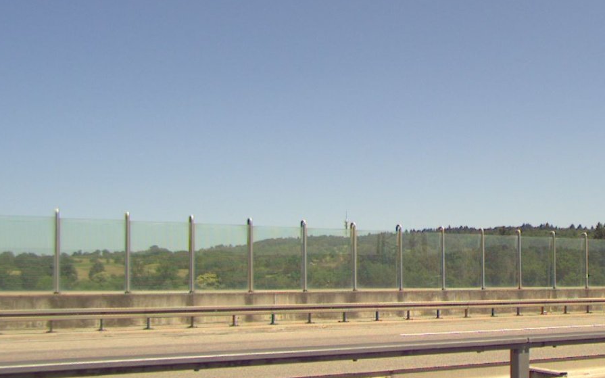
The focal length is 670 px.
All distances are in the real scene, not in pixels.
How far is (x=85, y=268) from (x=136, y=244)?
5.49 feet

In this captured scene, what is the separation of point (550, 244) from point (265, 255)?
32.1 m

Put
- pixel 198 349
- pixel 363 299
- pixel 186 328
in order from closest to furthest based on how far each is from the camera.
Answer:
1. pixel 198 349
2. pixel 186 328
3. pixel 363 299

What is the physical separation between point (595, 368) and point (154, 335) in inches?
612

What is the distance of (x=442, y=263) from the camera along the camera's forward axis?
26.8 metres

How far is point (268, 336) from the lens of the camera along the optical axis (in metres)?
17.7

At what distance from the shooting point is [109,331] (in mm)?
20250

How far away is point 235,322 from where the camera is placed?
2197 centimetres

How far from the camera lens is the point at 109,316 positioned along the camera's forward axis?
872 inches

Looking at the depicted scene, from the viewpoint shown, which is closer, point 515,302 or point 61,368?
point 61,368

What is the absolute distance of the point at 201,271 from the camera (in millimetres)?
23620

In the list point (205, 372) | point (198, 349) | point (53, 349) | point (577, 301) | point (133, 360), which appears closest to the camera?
point (205, 372)

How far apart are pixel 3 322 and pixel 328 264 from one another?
39.7m

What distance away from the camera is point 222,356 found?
12.8m

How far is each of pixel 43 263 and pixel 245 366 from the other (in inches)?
496

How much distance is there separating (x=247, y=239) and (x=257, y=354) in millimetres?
11186

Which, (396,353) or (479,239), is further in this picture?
(479,239)

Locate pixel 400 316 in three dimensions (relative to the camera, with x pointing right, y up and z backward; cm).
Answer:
(359, -446, -2402)

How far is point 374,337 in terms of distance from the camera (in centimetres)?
1618

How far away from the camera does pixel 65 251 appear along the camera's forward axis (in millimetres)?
22290

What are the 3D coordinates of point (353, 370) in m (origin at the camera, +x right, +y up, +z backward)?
(0.79, -2.71, -10.18)

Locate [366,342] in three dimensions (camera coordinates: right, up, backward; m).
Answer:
(1.46, -3.38, -15.09)
